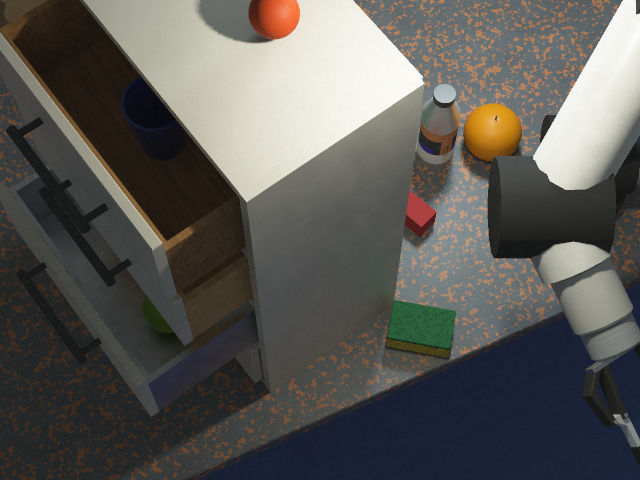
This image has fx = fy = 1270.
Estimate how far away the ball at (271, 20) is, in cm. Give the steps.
True span ≈ 4.7 cm
Edges: (249, 20), (298, 20)
Span in pixels = 298 − 249 = 49 px
Depth = focal length × true span / span in pixels = 1270 × 4.7 / 49 = 121.8 cm
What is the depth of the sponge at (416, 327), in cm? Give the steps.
True span ≈ 8.6 cm
Edges: (389, 323), (452, 334)
Span in pixels = √((452 − 389)² + (334 − 323)²) = 64 px
Depth = focal length × true span / span in pixels = 1270 × 8.6 / 64 = 170.7 cm
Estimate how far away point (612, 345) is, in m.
1.313
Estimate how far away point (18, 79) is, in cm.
125.8
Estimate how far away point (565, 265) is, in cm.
129.9
